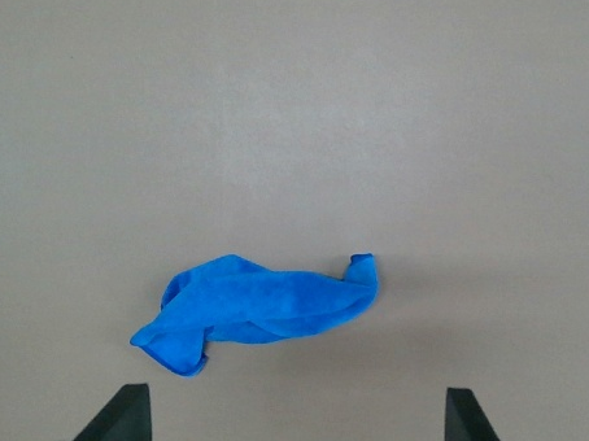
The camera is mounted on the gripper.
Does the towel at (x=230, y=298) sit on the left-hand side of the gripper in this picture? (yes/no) yes
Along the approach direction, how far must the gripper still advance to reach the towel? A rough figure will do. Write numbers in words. fifteen inches
